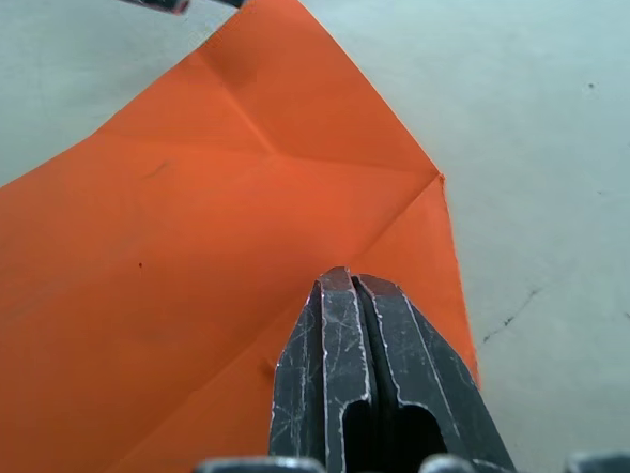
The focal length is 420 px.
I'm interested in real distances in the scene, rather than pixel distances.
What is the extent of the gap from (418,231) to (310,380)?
0.063 metres

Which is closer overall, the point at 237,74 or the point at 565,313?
the point at 565,313

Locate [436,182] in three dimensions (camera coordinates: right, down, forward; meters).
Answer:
(0.037, -0.016, 0.126)

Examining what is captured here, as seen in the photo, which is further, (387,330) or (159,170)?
(159,170)

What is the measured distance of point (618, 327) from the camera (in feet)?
0.327

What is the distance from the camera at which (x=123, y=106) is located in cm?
15.3

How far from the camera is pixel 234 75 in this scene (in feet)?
0.501

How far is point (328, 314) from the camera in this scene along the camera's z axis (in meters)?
0.071

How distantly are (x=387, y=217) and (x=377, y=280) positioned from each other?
1.49 inches

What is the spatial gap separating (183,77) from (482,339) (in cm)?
13.5

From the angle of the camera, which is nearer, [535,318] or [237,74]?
[535,318]

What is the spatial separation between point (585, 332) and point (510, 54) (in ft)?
0.344

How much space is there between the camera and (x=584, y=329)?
0.101m

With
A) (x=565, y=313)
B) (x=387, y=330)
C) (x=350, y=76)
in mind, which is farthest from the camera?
(x=350, y=76)

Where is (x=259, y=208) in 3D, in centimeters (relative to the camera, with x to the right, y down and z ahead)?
(-1.6, -0.8, 12.3)

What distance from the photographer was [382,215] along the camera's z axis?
0.118 meters

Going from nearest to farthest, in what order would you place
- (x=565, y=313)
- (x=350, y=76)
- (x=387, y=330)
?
(x=387, y=330)
(x=565, y=313)
(x=350, y=76)

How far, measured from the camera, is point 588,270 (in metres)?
0.108

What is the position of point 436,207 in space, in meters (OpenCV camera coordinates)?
(0.035, -0.008, 0.120)

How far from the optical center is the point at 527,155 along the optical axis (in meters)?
0.129

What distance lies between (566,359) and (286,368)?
0.236ft

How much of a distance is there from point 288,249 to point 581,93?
0.379ft

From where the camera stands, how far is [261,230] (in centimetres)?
11.9
